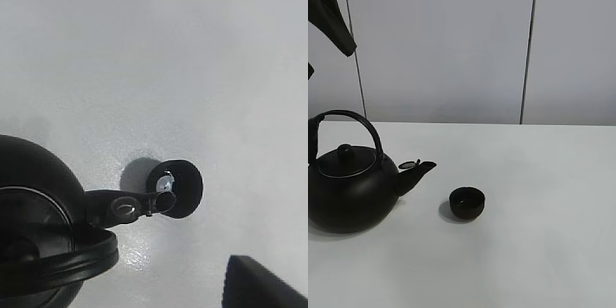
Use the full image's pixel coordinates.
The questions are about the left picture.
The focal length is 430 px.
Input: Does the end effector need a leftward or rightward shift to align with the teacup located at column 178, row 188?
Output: Going by the photo, right.
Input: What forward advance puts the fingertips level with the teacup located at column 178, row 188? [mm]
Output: Estimated 232 mm.
